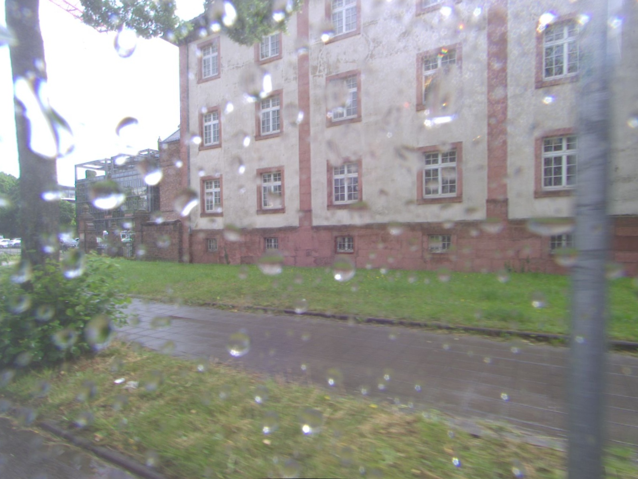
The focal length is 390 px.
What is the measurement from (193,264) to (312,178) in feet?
21.5

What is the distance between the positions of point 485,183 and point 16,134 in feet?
42.4

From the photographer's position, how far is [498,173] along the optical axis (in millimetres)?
13340

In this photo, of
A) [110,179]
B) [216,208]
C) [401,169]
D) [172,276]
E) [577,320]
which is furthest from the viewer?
[110,179]

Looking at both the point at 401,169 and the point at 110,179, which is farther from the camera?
the point at 110,179

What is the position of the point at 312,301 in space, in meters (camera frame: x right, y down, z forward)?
(-0.14, 1.13, 7.33)

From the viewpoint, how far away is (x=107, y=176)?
77377 mm

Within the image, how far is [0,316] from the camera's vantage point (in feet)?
13.5

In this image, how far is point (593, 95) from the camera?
6.03 feet

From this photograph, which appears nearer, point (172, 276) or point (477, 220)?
point (172, 276)

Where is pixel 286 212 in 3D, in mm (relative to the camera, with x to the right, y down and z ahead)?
(-1451, -1159, 17544)

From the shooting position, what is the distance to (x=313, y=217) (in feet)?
55.3

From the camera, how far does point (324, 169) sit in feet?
54.4

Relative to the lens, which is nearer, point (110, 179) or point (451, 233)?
point (451, 233)

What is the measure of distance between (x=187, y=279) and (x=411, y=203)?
8470 mm

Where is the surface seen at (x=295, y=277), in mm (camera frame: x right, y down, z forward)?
(-670, 1021, 10895)

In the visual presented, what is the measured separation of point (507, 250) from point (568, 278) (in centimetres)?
306

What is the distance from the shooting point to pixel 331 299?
746 cm

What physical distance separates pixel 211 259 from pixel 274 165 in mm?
5850

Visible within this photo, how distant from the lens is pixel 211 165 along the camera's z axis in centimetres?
1980

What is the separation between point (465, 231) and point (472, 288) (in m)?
5.86

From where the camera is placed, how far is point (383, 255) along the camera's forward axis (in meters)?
15.3

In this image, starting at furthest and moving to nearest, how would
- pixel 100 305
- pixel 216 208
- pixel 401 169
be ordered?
pixel 216 208 > pixel 401 169 > pixel 100 305
